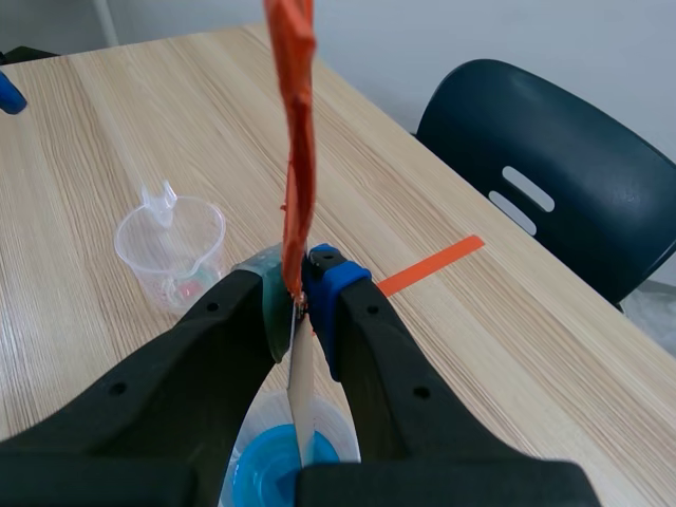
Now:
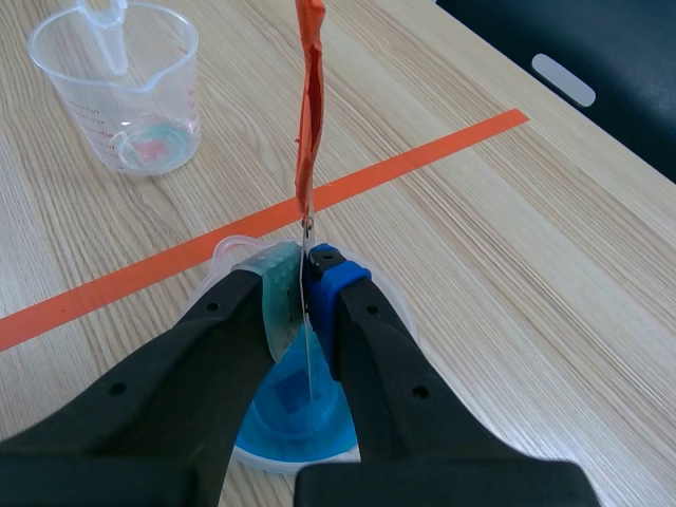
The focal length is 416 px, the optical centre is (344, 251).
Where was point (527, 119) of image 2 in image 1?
[483, 244]
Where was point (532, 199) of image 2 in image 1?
[481, 317]
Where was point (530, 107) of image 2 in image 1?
[487, 232]
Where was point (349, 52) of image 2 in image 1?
[341, 190]
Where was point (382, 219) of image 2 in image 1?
hidden
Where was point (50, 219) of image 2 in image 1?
[119, 349]
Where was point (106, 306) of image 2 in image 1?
hidden
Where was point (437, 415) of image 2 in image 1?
on the gripper
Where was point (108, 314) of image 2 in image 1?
hidden
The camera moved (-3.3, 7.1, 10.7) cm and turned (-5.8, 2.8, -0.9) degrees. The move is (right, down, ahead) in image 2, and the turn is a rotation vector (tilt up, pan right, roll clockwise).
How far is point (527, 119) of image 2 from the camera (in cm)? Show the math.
Match in image 1: (483, 244)
Lens distortion: small
Without the rotation = (483, 244) rotated by (5.8, -2.8, 0.9) degrees = (462, 204)
Shift in y = 204 − 119 = 85 px
Pixels from centre = 204 − 251 = -47 px
Depth = (focal length × move down − pixels from centre × move ahead) / shift = (416 × 7.1 − (-47) × 10.7) / 85 = (2953.6 − (-502.9)) / 85 = 3456.5 / 85 = 40.7 cm
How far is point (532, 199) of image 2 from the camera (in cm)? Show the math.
Match in image 1: (481, 317)
Lens distortion: small
Without the rotation = (481, 317) rotated by (5.8, -2.8, 0.9) degrees = (457, 276)
Shift in y = 276 − 199 = 77 px
Pixels from centre = 276 − 251 = 25 px
Depth = (focal length × move down − pixels from centre × move ahead) / shift = (416 × 7.1 − 25 × 10.7) / 77 = (2953.6 − 267.5) / 77 = 2686.1 / 77 = 34.9 cm
